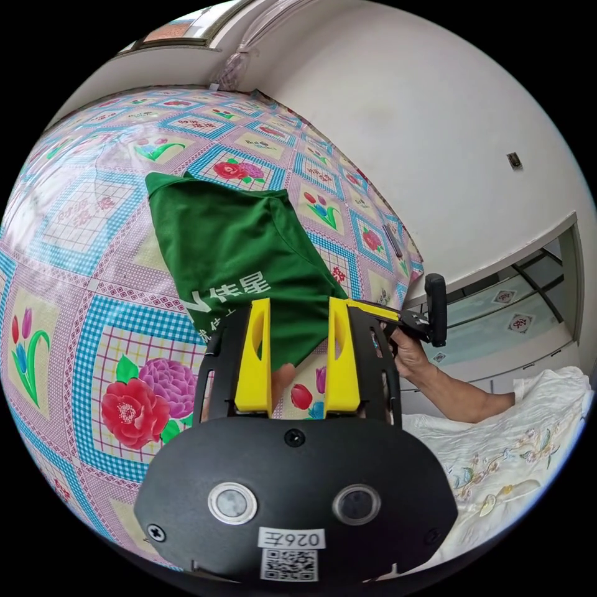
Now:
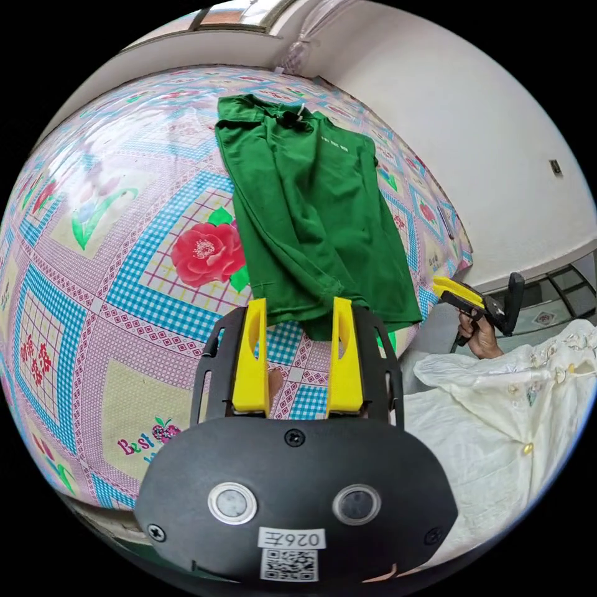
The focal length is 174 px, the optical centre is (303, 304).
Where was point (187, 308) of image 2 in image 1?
[141, 466]
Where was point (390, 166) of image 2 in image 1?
[328, 195]
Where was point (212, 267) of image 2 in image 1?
[143, 429]
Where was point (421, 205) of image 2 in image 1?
[365, 233]
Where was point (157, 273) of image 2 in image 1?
[103, 440]
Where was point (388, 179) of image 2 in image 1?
[325, 215]
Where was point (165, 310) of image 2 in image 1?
[126, 468]
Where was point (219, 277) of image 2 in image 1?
[153, 437]
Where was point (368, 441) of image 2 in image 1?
on the gripper
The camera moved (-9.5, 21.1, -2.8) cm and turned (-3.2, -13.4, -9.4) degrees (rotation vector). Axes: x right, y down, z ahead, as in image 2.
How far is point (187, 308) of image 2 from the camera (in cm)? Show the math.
In image 1: (141, 466)
Lens distortion: too large to triangulate
Estimated depth ≈ 23.3 cm
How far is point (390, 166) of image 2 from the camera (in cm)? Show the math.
In image 1: (328, 195)
Lens distortion: too large to triangulate
Estimated depth ≈ 71.2 cm
